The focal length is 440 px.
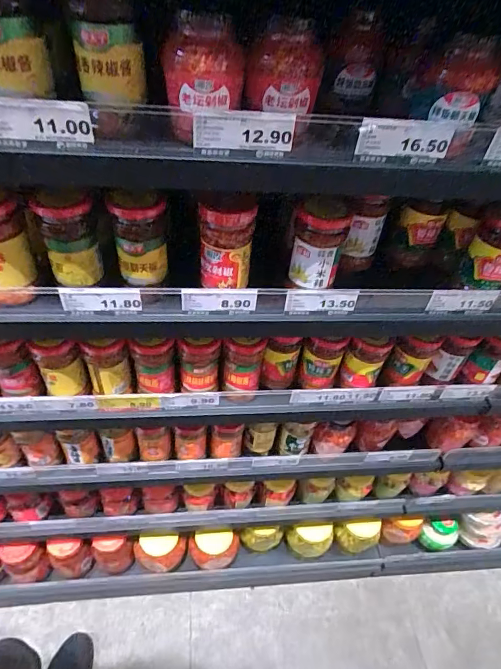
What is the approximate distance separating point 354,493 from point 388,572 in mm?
411

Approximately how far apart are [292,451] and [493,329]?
1.321 ft

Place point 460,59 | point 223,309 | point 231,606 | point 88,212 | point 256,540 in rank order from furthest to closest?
point 231,606 → point 256,540 → point 223,309 → point 88,212 → point 460,59

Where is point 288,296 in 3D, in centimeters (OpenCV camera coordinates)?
(4.7, -4.6, 53.0)

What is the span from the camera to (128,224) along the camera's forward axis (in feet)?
1.52

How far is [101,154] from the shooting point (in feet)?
1.24

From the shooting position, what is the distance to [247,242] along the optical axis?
0.48 metres

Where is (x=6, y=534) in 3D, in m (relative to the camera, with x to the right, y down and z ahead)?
(-0.516, 0.422, 0.917)

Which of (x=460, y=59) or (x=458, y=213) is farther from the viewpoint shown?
(x=458, y=213)

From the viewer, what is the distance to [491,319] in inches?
23.06

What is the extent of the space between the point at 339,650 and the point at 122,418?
0.94 metres

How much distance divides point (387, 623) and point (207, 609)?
0.49 metres

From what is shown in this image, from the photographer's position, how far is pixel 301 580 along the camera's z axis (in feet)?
3.94

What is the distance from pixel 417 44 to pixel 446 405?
0.53 m

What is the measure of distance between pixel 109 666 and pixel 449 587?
3.066ft

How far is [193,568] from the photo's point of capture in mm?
1066

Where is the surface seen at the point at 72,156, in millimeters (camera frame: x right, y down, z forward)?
(-154, -154, 378)

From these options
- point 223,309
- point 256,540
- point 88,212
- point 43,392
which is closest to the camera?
point 88,212

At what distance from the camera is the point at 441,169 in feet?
1.40

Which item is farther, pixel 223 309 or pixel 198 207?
pixel 223 309

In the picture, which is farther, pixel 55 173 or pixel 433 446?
pixel 433 446

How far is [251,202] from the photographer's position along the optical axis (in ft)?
1.43

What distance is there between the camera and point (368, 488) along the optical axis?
94.9 cm
